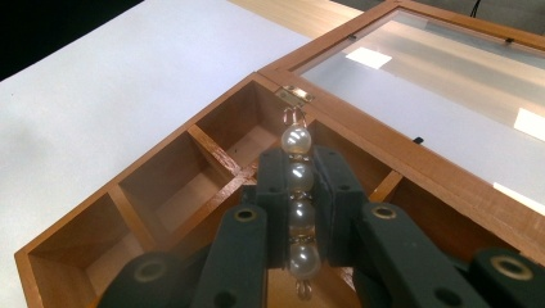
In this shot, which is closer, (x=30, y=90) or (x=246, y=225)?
(x=246, y=225)

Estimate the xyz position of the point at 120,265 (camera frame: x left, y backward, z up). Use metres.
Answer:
(0.108, -0.198, -0.079)

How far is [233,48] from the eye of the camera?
324mm

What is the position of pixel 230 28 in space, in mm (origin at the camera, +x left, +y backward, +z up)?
(50, -346, 157)

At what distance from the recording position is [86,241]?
187 mm

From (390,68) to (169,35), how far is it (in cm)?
27.6

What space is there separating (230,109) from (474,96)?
198mm

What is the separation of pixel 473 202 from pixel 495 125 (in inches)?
4.32

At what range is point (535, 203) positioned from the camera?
175 millimetres

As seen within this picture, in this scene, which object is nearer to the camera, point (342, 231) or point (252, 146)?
point (342, 231)

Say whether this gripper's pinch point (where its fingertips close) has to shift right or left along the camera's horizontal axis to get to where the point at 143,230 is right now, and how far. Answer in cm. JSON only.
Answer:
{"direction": "left", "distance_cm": 8.1}

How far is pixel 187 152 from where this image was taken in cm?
20.6

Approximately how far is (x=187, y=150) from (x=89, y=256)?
10.0 cm

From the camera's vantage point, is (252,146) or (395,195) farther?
(252,146)

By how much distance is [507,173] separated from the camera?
188 mm

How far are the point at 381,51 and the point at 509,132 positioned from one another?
129mm

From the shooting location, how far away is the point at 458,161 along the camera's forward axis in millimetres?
199

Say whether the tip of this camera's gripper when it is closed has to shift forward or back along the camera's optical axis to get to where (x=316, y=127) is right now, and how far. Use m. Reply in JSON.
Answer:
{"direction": "forward", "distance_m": 0.071}

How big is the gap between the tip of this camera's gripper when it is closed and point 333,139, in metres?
0.074

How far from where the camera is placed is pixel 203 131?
0.206 meters

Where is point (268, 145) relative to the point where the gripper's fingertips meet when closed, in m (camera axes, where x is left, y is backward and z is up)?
(0.012, -0.125, 0.016)

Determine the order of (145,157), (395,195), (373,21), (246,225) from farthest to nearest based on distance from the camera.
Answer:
(373,21) > (145,157) > (395,195) > (246,225)

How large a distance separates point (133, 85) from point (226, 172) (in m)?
0.209

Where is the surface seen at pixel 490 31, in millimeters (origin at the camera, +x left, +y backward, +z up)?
(-187, -236, 105)

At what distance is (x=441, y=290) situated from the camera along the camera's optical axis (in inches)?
1.83

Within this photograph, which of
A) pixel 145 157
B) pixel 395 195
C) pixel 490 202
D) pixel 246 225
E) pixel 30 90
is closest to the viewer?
pixel 246 225

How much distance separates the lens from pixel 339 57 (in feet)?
0.926
